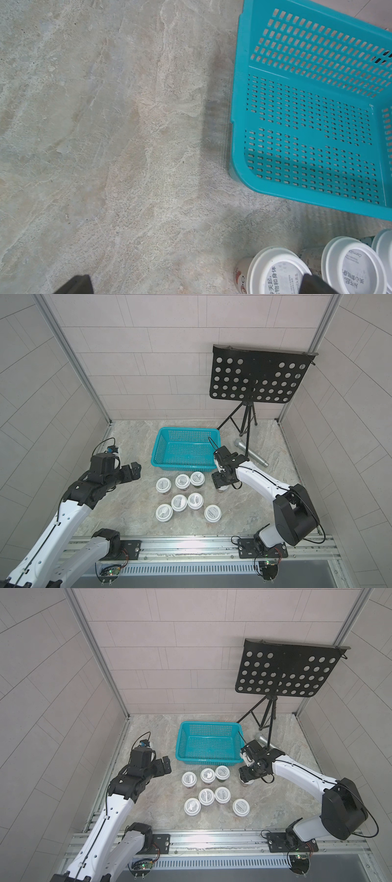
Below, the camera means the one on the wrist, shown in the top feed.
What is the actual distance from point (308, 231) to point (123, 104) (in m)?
0.310

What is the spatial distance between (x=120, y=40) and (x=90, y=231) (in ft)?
0.840

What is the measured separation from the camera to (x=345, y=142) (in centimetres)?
37.8

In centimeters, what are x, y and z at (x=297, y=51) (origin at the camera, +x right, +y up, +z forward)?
(15.8, 13.9, 35.5)

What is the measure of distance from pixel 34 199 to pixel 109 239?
0.094 metres

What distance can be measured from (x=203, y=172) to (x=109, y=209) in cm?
12.5

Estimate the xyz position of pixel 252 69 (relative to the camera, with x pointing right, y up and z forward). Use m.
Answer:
(0.095, 0.121, 0.380)

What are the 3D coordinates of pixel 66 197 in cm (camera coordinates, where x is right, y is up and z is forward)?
(-15.1, -5.5, 26.1)

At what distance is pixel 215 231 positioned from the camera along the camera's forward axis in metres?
0.287

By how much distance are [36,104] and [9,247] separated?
0.158 m

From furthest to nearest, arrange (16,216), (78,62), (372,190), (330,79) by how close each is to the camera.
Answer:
(330,79) → (372,190) → (78,62) → (16,216)

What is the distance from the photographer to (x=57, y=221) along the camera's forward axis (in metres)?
0.252

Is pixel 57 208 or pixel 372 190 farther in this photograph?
pixel 372 190

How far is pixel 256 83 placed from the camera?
37.5 cm

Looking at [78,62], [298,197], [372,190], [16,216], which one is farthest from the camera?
[372,190]

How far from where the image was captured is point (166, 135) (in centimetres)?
31.3

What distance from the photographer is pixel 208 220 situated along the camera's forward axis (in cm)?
29.0

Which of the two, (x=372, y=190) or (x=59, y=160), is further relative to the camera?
(x=372, y=190)

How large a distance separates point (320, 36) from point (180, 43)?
21.3cm

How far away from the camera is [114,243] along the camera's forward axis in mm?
257

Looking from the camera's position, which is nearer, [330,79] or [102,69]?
[102,69]

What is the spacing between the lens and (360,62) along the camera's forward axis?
36.0 centimetres

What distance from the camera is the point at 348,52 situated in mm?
351
